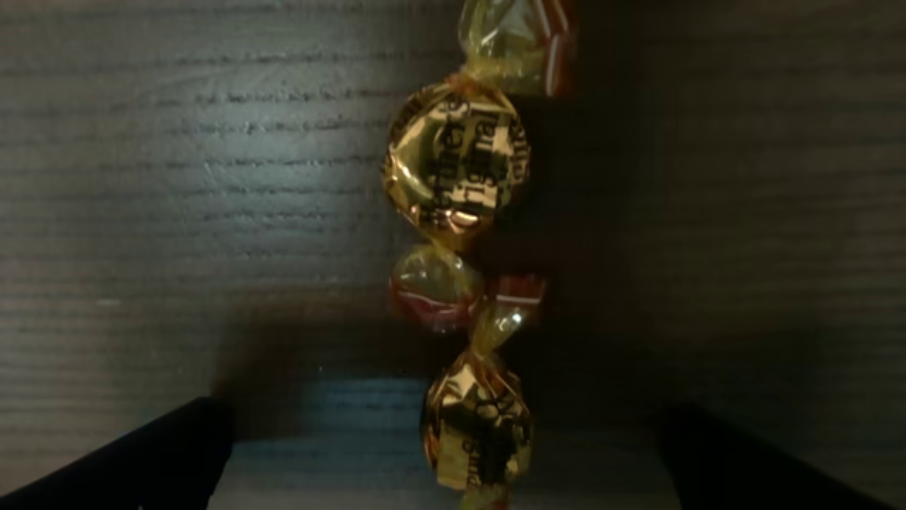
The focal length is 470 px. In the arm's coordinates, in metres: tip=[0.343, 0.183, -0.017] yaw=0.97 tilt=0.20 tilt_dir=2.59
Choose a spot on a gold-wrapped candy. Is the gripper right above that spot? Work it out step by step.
Gold-wrapped candy: pixel (476, 418)
Going straight down, the gripper lands at: (451, 401)
Offset right in the picture ~ 0.005 m
Offset up in the picture ~ 0.009 m (as if seen from straight overhead; perspective puts the point's pixel below the landing spot)
Picture right, in the arm's axes = (cos(yaw), sin(yaw)) = (cos(0.97), sin(0.97)) = (0.565, 0.825)
Picture up, in the arm's axes = (-sin(yaw), cos(yaw)) = (-0.825, 0.565)
Move = offset right * picture right + offset up * picture up = 0.005 * (0.565, 0.825) + 0.009 * (-0.825, 0.565) = (-0.005, 0.009) m
New position = tip + move = (0.343, 0.183) + (-0.005, 0.009) = (0.338, 0.192) m
Distance to move = sqrt((-0.005)**2 + 0.009**2) = 0.010 m
Lined up (within 0.02 m)? 0.010 < 0.02, so yes
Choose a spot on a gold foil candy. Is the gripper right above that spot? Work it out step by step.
Gold foil candy: pixel (457, 153)
Going straight down, the gripper lands at: (451, 401)
Offset right in the picture ~ 0.000 m
Offset up in the picture ~ 0.053 m
Picture right, in the arm's axes = (cos(yaw), sin(yaw)) = (cos(0.97), sin(0.97)) = (0.565, 0.825)
Picture up, in the arm's axes = (-sin(yaw), cos(yaw)) = (-0.825, 0.565)
Move = offset right * picture right + offset up * picture up = 0.000 * (0.565, 0.825) + 0.053 * (-0.825, 0.565) = (-0.044, 0.030) m
New position = tip + move = (0.343, 0.183) + (-0.044, 0.030) = (0.299, 0.213) m
Distance to move = sqrt((-0.044)**2 + 0.030**2) = 0.053 m
Lined up (within 0.02 m)? 0.053 >= 0.02, so no
